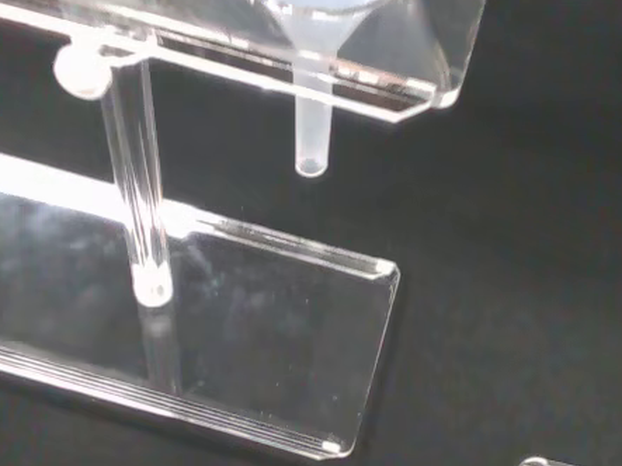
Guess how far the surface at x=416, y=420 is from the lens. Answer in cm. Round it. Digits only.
35

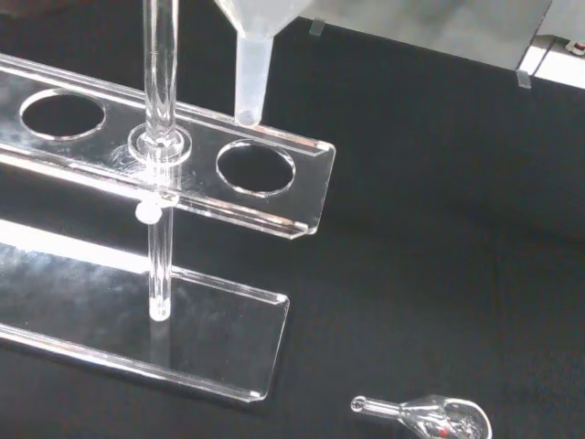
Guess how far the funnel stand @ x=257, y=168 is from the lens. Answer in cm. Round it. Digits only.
59

